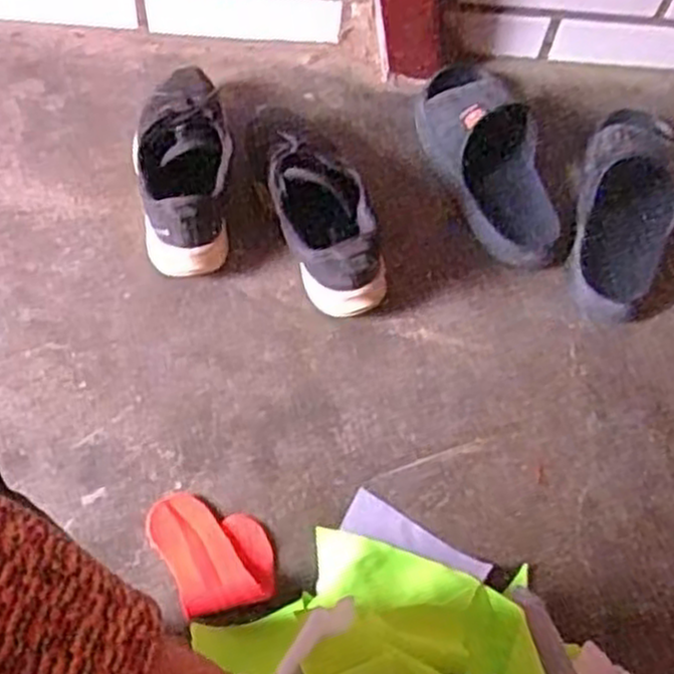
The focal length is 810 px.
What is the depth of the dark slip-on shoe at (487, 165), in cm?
90.5
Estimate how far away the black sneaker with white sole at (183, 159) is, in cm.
86.3
